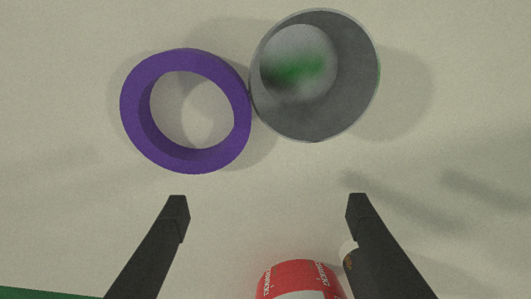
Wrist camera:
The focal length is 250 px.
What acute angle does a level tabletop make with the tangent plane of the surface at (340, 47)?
~84 deg
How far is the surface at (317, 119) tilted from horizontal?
~84 deg
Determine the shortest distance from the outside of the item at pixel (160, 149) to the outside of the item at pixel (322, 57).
~11 mm
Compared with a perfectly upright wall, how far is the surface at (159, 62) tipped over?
~90 deg
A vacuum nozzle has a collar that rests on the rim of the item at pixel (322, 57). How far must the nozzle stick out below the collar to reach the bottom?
~60 mm
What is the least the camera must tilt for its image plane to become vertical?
~64 deg
